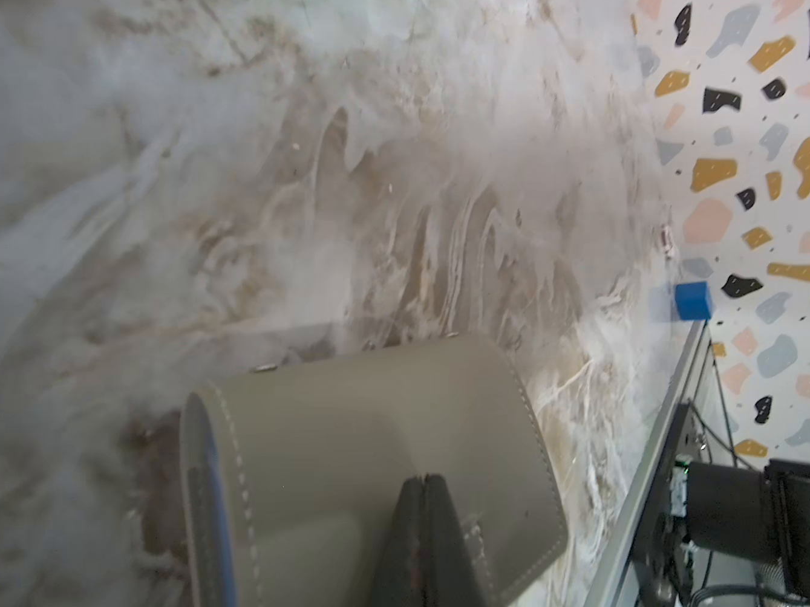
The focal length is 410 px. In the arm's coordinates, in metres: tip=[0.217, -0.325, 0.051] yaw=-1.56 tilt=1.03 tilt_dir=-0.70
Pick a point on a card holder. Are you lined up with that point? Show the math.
Card holder: pixel (353, 444)
Where the gripper would land if lowered straight down: (319, 480)
Gap right in the image ~ -0.013 m, after correcting for the viewing angle (in raw pixels, the point is right of the landing spot)
Gap up in the image ~ 0.013 m
Image right, in the arm's axes = (cos(yaw), sin(yaw)) = (cos(-1.56), sin(-1.56)) = (0.011, -1.000)
Image up, in the arm's axes = (-sin(yaw), cos(yaw)) = (1.000, 0.011)
Move = gap right * image right + gap up * image up = -0.013 * (0.011, -1.000) + 0.013 * (1.000, 0.011) = (0.013, 0.013) m
Target = tip + move = (0.217, -0.325) + (0.013, 0.013) = (0.230, -0.312) m
Distance to move = sqrt(0.013**2 + 0.013**2) = 0.018 m
Lined up (within 0.02 m)? 0.018 < 0.02, so yes
